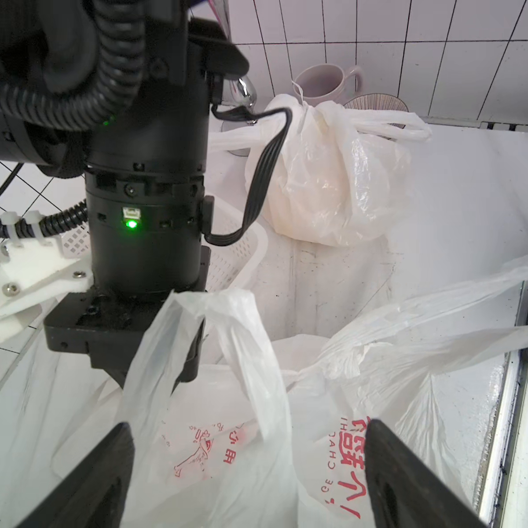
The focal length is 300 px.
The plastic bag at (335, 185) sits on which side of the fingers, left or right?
Right
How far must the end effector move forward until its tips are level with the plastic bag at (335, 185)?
About 30.6 centimeters
